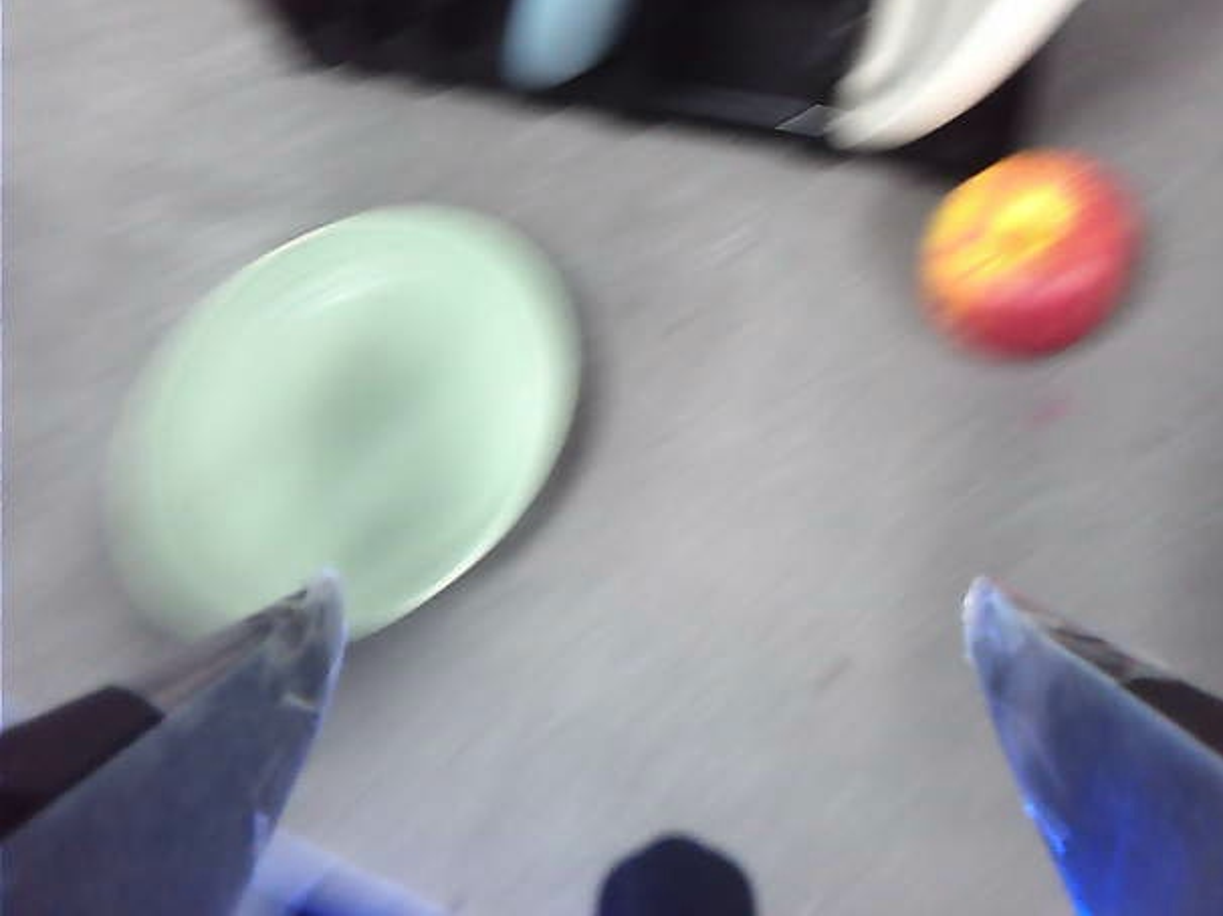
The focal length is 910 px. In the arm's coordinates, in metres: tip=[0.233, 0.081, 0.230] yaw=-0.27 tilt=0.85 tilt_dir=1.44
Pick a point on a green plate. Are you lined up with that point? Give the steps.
Green plate: pixel (356, 412)
Spot straight below the gripper: (749, 777)
Error right in the image ≈ -0.181 m
Error up in the image ≈ 0.165 m
Image right, in the arm's axes = (cos(yaw), sin(yaw)) = (cos(-0.27), sin(-0.27)) = (0.964, -0.267)
Image up, in the arm's axes = (-sin(yaw), cos(yaw)) = (0.267, 0.964)
Move = error right × image right + error up × image up = -0.181 × (0.964, -0.267) + 0.165 × (0.267, 0.964) = (-0.130, 0.207) m
Target = tip + move = (0.233, 0.081) + (-0.130, 0.207) = (0.103, 0.288) m
Distance to move = √((-0.130)² + 0.207²) = 0.244 m
Lined up (within 0.02 m)? 0.244 ≥ 0.02, so no
